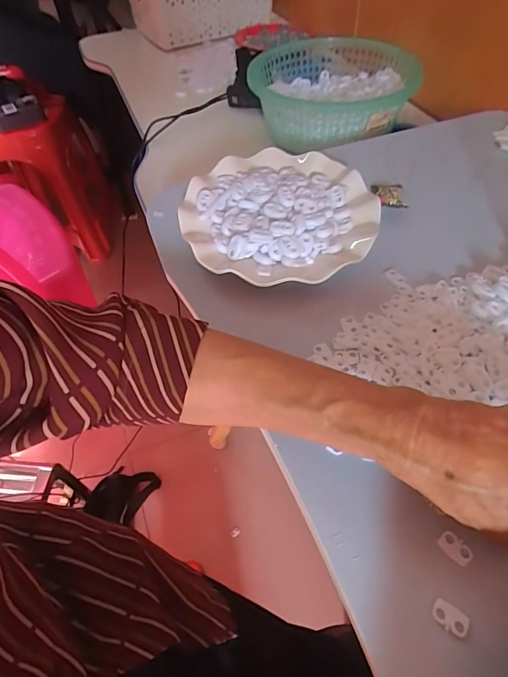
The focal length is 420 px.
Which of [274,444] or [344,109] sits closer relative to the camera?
[274,444]

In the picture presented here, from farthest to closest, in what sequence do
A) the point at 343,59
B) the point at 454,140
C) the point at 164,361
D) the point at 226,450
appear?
the point at 226,450, the point at 343,59, the point at 454,140, the point at 164,361

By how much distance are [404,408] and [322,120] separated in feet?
1.435

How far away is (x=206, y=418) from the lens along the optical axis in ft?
0.878

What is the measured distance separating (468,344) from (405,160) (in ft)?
0.865

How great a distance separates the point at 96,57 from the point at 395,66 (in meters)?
0.798

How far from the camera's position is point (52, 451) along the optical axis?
0.901m

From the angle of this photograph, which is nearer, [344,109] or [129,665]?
[129,665]

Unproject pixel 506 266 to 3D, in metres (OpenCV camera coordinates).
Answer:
(0.220, -0.062, 0.363)

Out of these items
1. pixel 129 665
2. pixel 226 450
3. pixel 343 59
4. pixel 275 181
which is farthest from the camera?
pixel 226 450

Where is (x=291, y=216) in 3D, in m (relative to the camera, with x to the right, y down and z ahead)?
(0.034, -0.109, 0.372)

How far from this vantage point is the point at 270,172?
41.1 cm

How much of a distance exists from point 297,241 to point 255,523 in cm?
74.8

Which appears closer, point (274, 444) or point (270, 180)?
point (274, 444)

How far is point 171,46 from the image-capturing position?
0.891 metres

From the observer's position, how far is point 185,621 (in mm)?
340

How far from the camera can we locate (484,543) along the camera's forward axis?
24.1 cm

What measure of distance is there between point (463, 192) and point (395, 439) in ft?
1.081

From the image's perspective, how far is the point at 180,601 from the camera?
345mm

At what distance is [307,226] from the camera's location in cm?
36.5

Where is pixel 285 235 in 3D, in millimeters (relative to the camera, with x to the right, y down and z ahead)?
(27, -88, 359)

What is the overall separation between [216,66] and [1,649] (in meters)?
0.849

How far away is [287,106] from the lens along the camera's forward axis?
0.541 meters
